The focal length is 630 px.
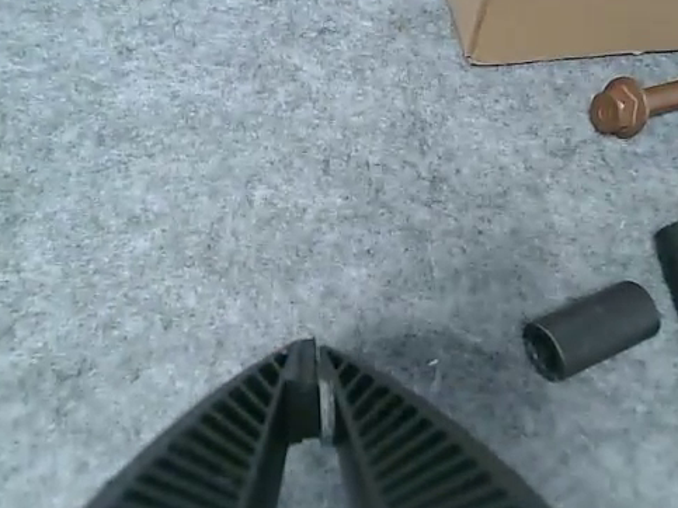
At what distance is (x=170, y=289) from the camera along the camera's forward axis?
19.0cm

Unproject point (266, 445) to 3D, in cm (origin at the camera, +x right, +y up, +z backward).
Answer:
(-1.2, -3.1, -10.4)

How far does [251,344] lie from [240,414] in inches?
2.99

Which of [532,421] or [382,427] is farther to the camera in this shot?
[532,421]

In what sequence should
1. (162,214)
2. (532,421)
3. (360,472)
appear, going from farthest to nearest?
1. (162,214)
2. (532,421)
3. (360,472)

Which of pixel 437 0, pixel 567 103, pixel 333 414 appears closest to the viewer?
pixel 333 414

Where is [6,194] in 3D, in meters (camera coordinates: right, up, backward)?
(-0.104, 0.019, -0.202)

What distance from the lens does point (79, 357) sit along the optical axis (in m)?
0.180

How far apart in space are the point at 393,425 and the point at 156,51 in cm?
18.0

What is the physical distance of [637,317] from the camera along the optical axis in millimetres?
176

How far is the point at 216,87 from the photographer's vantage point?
22.6 centimetres

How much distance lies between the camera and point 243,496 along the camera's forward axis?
0.299 feet

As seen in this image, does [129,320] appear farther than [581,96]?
No

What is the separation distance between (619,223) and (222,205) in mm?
130

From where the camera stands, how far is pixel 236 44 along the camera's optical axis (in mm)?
235

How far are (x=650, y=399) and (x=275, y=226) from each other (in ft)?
0.402

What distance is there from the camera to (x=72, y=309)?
187 mm

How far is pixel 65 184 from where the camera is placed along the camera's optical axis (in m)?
0.205

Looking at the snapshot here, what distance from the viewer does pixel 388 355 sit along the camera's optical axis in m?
0.184

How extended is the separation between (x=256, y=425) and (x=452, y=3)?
19.3 cm

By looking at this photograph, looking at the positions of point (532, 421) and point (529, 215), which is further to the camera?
point (529, 215)

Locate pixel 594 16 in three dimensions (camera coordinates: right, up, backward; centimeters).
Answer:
(8.9, 8.3, -22.0)

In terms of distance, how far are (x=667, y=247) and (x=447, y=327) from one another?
7.3cm
